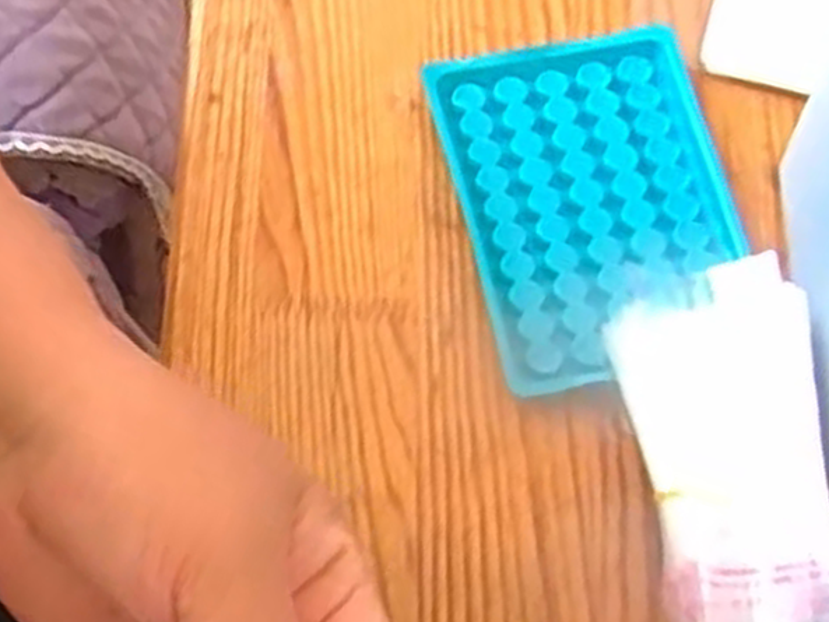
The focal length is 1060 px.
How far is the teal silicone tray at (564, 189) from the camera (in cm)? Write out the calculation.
Edge pixels: (518, 50), (611, 382)
Physical size ≈ 12.1 cm
Size in pixels = √((611 - 518)² + (382 - 50)²) = 345 px
Depth = focal length · physical size / size in pixels = 1060 · 12.1 / 345 = 37.2 cm
